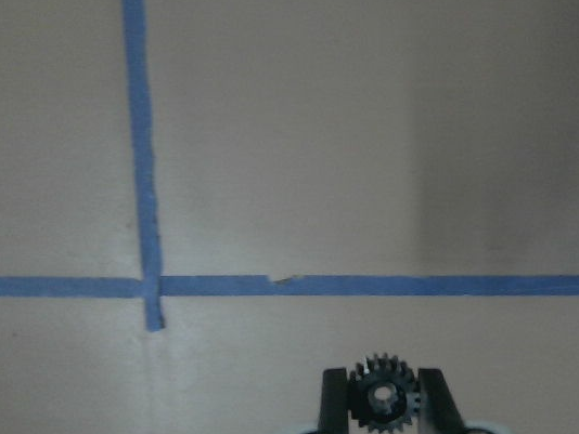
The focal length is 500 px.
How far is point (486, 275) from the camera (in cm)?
23.7
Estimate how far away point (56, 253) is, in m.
0.24
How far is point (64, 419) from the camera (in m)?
0.25
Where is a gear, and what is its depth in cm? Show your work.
Pixel: (382, 385)
Edge pixels: (383, 354), (383, 431)
Apparent size = 431 - 354 = 77 px
Actual size ≈ 2.2 cm
Distance from the camera = focal length · actual size / apparent size = 500 · 2.2 / 77 = 14.3 cm
